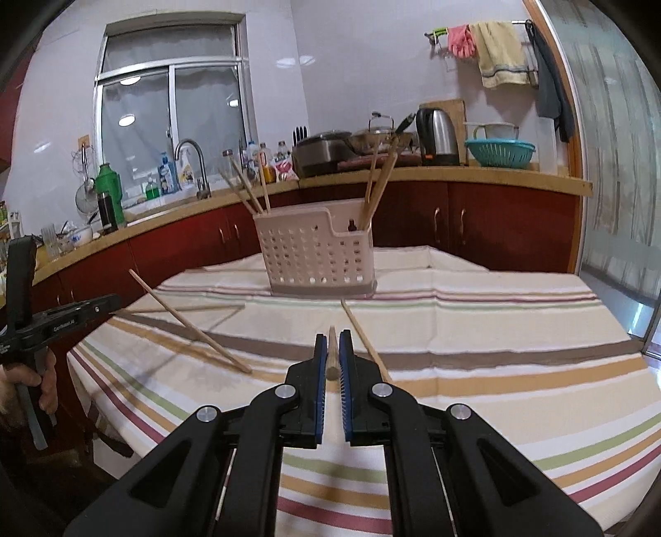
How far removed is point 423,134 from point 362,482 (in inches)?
36.43

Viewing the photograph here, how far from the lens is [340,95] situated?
136.8 centimetres

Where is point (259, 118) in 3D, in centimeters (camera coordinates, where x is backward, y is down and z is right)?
(-142.7, -108.9, -49.2)

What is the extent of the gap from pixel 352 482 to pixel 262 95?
1.96 meters

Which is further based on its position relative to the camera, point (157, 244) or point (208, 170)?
point (208, 170)

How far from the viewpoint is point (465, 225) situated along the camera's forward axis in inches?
24.79

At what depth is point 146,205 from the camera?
1100 mm

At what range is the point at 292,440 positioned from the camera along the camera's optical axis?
0.07 m

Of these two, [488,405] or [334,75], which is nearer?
[488,405]

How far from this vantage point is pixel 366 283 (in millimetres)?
387

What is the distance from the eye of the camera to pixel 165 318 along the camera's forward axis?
0.41 meters

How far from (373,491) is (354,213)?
1.207 ft

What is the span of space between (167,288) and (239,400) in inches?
19.22

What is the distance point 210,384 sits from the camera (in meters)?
0.25

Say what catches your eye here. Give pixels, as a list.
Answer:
- raised stick (184,321)

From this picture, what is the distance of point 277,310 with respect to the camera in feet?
1.29

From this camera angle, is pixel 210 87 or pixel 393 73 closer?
pixel 393 73

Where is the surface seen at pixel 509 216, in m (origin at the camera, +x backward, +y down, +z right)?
(-0.522, -0.160, 0.456)
